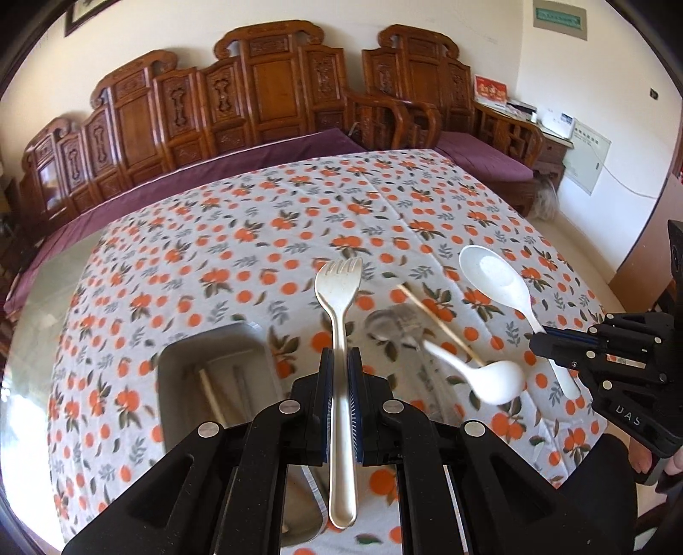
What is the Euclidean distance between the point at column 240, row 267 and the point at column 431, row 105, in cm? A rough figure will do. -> 81 cm
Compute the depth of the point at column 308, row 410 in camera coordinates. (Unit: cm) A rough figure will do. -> 8 cm
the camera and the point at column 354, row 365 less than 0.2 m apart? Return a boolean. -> True
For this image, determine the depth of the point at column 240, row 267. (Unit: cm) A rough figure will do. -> 37 cm
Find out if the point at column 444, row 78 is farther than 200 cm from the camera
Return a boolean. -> False
